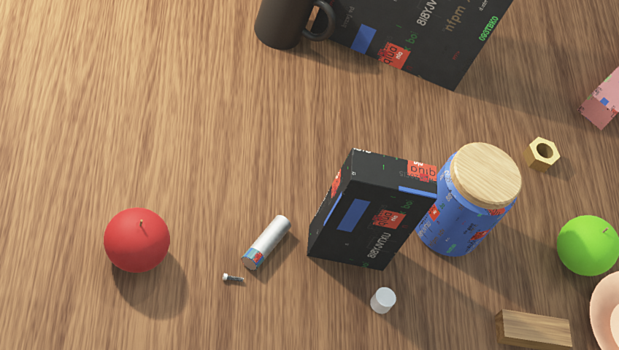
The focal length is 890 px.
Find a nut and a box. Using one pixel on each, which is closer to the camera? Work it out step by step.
Nut: pixel (544, 150), depth ≈ 118.5 cm
Box: pixel (371, 209), depth ≈ 91.8 cm
Comparison: 91.8 < 118.5
Answer: box
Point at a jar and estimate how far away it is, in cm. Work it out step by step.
Pixel: (470, 198)
Opposite edges: (428, 247), (504, 152)
Span in pixels = sqrt((504 - 428)^2 + (247 - 152)^2) = 122 px
Real span ≈ 14.3 cm
Depth = focal length * real span / span in pixels = 890 * 14.3 / 122 = 104.3 cm
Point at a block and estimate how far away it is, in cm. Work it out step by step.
Pixel: (532, 330)
Opposite edges: (496, 325), (570, 336)
Span in pixels = sqrt((570 - 496)^2 + (336 - 325)^2) = 75 px
Real span ≈ 8.8 cm
Depth = focal length * real span / span in pixels = 890 * 8.8 / 75 = 104.4 cm
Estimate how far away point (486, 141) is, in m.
1.18
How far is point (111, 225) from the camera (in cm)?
90.7
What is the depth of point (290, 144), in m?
1.09
